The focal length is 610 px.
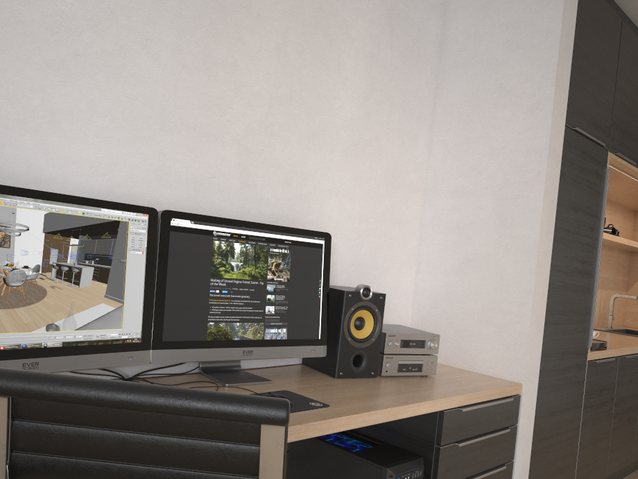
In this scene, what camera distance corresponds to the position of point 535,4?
2747 millimetres

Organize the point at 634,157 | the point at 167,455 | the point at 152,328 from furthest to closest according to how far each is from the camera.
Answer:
the point at 634,157 > the point at 152,328 > the point at 167,455

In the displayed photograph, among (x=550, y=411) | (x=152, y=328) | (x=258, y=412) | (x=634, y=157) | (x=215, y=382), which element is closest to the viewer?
(x=258, y=412)

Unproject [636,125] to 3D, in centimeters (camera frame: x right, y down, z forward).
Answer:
(181, -65, 351)

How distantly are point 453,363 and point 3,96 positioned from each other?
2.15 meters

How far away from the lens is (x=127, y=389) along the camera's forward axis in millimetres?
886

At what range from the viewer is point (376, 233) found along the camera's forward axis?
2.79 meters

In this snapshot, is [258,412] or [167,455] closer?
[258,412]

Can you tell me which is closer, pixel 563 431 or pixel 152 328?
pixel 152 328

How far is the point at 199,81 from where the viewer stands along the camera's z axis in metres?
2.03

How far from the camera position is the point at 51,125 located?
1687 millimetres

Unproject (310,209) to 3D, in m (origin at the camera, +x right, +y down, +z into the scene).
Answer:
(-0.04, -0.12, 2.47)

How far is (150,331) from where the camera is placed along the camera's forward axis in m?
1.81

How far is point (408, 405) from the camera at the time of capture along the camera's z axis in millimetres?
2012

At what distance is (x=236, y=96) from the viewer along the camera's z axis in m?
2.15

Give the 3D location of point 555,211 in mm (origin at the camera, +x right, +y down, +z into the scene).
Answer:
(1050, -125, 2748)

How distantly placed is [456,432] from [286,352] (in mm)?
692

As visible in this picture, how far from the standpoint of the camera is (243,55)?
2159mm

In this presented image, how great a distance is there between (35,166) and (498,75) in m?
2.06

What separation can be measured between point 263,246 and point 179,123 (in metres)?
0.49

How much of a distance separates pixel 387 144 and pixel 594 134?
1.08 m

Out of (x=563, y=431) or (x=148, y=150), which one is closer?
(x=148, y=150)

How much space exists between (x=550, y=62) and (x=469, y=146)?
1.65 ft
